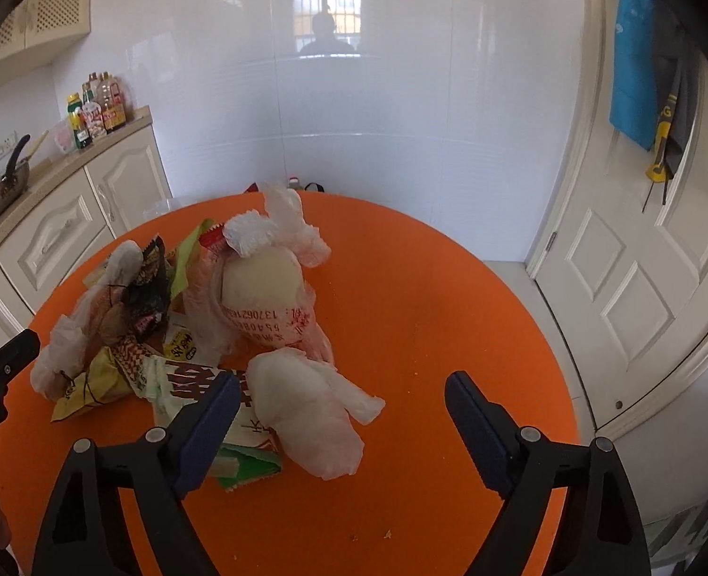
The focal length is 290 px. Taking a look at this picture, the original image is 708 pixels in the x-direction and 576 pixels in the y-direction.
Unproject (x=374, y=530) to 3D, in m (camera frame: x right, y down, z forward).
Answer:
(0.013, 0.129, 0.115)

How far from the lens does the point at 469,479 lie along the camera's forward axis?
13.5 centimetres

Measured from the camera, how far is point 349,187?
1.144 m

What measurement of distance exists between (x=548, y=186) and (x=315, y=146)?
3.537 ft

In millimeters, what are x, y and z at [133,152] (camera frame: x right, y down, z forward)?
(-814, -518, 766)

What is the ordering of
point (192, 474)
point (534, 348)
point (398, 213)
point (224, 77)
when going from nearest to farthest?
point (192, 474), point (534, 348), point (398, 213), point (224, 77)

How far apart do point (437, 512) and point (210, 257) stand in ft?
0.698

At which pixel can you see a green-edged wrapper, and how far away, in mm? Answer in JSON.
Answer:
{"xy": [243, 461], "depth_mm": 124}

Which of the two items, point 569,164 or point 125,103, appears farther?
point 569,164

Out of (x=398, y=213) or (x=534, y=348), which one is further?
(x=398, y=213)

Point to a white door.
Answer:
(630, 277)

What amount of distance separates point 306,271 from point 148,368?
0.513 ft

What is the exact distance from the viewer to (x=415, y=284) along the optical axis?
0.248m

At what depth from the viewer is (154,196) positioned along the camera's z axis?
0.952 metres

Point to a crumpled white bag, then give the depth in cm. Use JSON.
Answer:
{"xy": [310, 409], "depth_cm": 13.1}

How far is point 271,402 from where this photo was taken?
13.9 cm

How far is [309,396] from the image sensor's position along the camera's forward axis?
0.442ft

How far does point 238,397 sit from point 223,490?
0.082 m

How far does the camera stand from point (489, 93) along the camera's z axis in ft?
2.757

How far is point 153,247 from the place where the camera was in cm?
20.9
